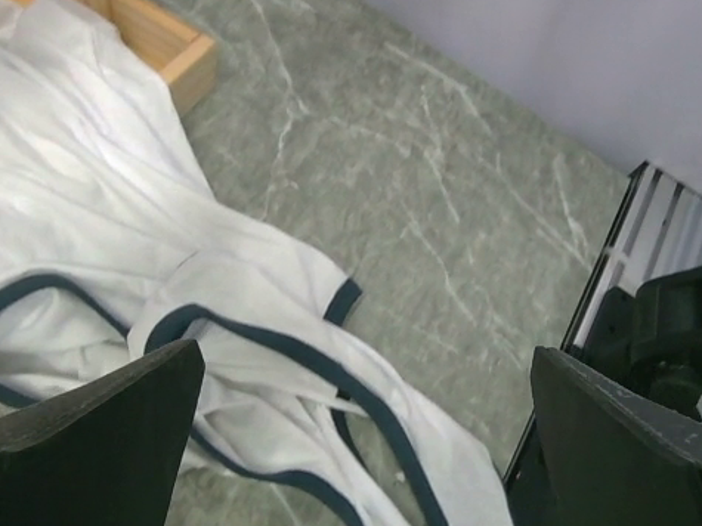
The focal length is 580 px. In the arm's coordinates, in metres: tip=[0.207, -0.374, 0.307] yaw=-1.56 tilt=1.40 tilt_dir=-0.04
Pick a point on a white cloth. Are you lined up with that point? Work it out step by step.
White cloth: at (80, 247)
Going straight down, the gripper lands at: (257, 513)
Error right in the picture ≈ -0.145 m
Error up in the picture ≈ 0.160 m
Picture right, in the arm's axes = (cos(yaw), sin(yaw)) = (cos(-1.56), sin(-1.56)) = (0.011, -1.000)
Picture up, in the arm's axes = (-sin(yaw), cos(yaw)) = (1.000, 0.011)
Move = error right × picture right + error up × picture up = -0.145 × (0.011, -1.000) + 0.160 × (1.000, 0.011) = (0.158, 0.147) m
Target = tip + move = (0.207, -0.374) + (0.158, 0.147) = (0.365, -0.227) m
Length of the move = √(0.158² + 0.147²) = 0.216 m
Lined up (within 0.02 m)? 0.216 ≥ 0.02, so no
